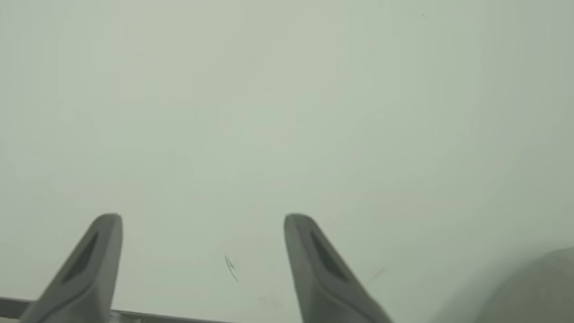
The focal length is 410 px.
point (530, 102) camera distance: 25.0 in
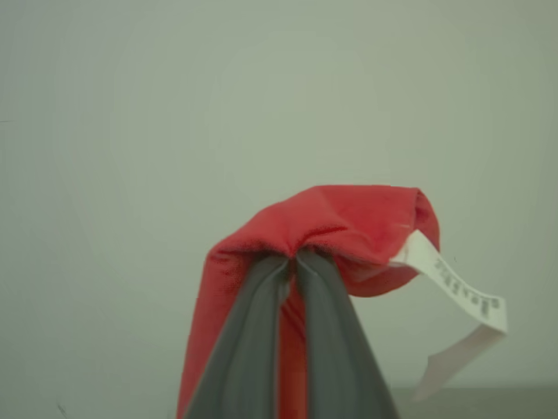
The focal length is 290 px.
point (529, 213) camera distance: 20.0 in
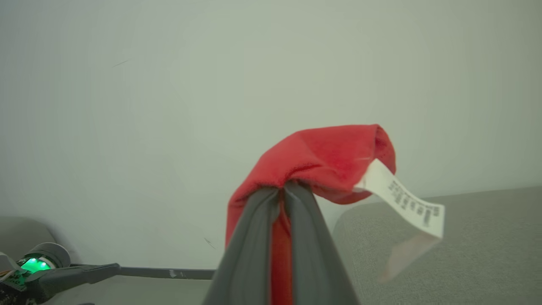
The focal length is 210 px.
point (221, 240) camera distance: 28.4 in
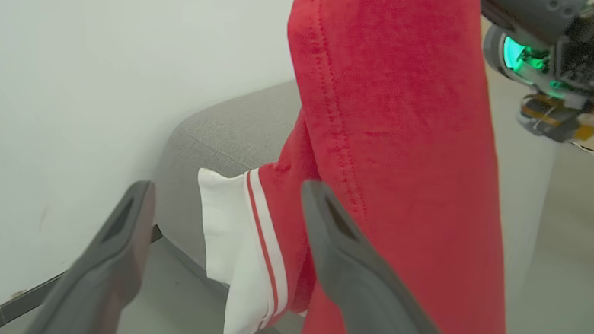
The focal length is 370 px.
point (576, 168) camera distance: 59.8 in
